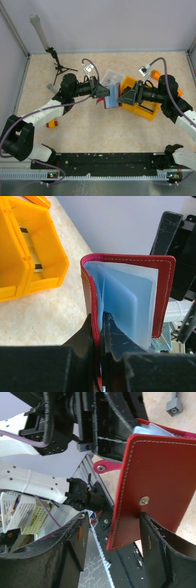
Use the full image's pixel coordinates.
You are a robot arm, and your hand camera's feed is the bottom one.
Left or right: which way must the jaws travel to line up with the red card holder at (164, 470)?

right

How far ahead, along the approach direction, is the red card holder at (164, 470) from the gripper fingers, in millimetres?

13 mm

